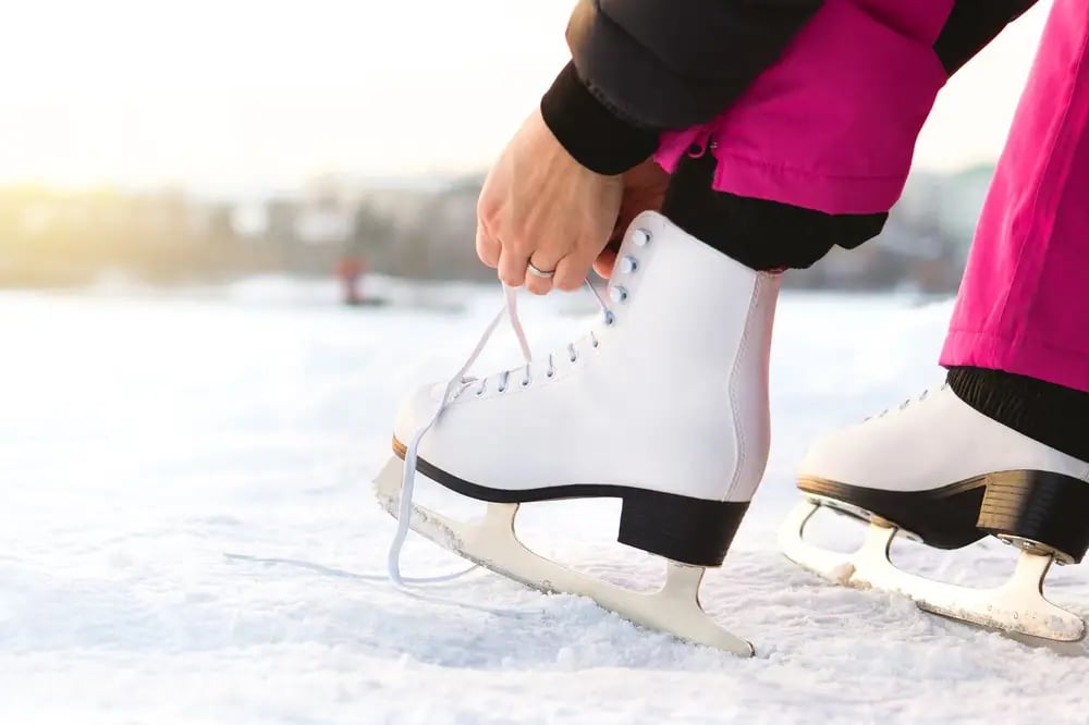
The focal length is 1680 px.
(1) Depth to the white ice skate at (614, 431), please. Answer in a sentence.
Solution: The white ice skate at (614, 431) has a depth from the camera of 1187 mm.
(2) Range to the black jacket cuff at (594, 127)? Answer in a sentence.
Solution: The estimated depth of the black jacket cuff at (594, 127) from the camera is 1123 mm.
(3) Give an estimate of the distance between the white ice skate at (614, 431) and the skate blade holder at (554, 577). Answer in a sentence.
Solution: The vector from the white ice skate at (614, 431) to the skate blade holder at (554, 577) has a length of 137 mm.
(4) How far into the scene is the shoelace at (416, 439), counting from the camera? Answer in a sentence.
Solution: The shoelace at (416, 439) has a depth from the camera of 1266 mm.
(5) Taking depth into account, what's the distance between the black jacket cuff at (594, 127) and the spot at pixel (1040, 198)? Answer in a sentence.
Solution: The straight-line distance between the black jacket cuff at (594, 127) and the spot at pixel (1040, 198) is 391 mm.
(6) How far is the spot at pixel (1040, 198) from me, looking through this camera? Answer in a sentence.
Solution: Along the camera's viewing axis, the spot at pixel (1040, 198) is 1294 mm out.
